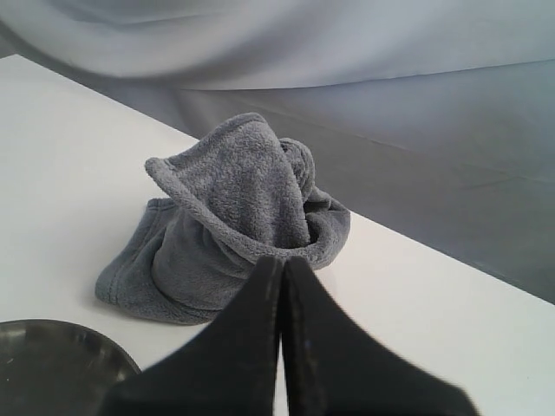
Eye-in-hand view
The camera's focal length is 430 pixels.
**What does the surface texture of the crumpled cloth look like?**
Soft and fuzzy, like terry cloth

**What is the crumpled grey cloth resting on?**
It is resting on a white, flat surface that looks like a tabletop.

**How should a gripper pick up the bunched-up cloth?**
Pinch a raised fold and lift slowly

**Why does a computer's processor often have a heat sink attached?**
A heat sink draws heat away from the processor so it doesn't overheat.

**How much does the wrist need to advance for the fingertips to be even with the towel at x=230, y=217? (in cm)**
24.3

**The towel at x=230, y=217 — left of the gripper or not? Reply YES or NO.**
YES

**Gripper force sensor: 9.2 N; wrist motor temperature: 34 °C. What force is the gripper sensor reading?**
The gripper force sensor reads 9.2 N.

